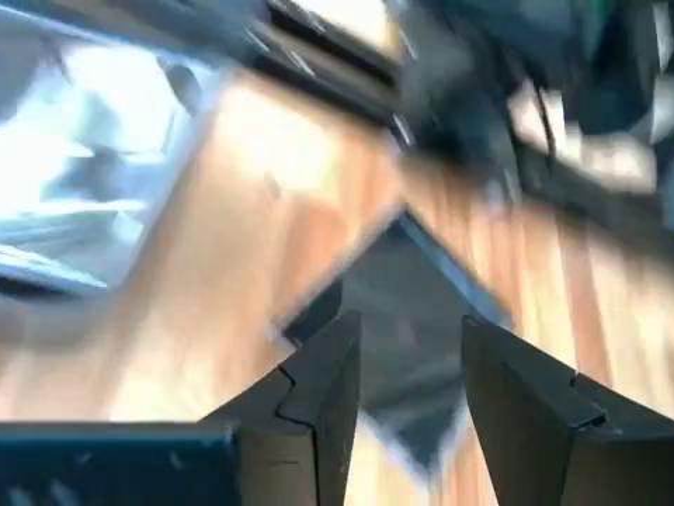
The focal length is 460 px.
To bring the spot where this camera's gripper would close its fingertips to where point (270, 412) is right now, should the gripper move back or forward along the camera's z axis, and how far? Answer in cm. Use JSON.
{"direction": "back", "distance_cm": 4.7}

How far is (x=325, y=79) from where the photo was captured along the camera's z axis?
355 millimetres

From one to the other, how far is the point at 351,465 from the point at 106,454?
9.12 inches

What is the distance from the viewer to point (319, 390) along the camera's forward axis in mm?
67

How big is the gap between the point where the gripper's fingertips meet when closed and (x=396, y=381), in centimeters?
18.1

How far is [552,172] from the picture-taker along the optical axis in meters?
0.421

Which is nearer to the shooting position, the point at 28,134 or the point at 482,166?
the point at 28,134

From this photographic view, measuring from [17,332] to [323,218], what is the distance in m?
0.174

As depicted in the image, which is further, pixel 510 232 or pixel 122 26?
pixel 510 232

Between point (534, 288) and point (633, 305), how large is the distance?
158mm

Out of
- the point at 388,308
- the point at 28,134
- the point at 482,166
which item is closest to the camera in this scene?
the point at 28,134

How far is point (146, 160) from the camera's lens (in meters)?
0.253

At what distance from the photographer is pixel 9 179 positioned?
219mm

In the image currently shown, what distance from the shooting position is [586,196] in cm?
42.1

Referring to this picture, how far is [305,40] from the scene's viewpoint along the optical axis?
35.8 cm

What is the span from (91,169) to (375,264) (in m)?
0.174

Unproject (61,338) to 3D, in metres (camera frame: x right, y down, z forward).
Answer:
(-0.121, 0.038, 0.211)

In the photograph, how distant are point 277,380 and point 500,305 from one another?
0.316 m

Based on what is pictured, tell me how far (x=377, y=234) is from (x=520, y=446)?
25.8cm

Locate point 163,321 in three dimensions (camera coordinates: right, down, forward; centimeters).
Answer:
(-8.5, 3.4, 23.4)

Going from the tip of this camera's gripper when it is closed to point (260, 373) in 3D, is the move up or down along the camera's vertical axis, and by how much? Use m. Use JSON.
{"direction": "down", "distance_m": 0.043}

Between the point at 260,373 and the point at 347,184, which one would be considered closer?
the point at 260,373

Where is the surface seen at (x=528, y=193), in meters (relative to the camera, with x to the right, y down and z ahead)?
(0.182, -0.057, 0.417)

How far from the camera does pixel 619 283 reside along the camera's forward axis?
45.6cm

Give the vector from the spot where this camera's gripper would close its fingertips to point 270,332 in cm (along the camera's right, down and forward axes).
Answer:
(-5.7, 2.4, 14.8)

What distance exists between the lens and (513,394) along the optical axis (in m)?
0.075

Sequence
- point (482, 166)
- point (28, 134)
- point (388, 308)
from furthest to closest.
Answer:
1. point (482, 166)
2. point (388, 308)
3. point (28, 134)
